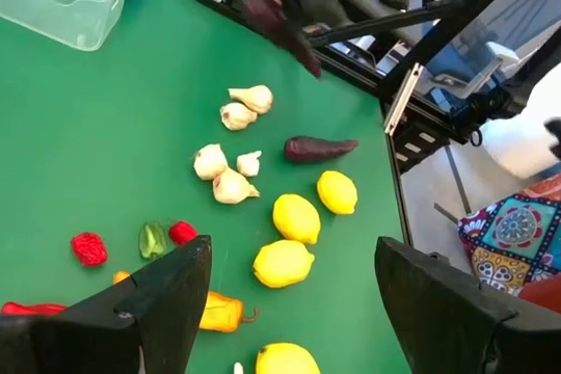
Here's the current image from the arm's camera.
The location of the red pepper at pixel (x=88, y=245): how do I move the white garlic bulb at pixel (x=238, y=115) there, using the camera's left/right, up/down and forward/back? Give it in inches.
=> 4.8 in left; 6.1 in down; 6.8 in back
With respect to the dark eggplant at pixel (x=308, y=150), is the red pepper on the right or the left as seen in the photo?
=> Left
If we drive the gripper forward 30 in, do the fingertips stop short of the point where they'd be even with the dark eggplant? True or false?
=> False
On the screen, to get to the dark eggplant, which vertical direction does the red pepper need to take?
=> Up
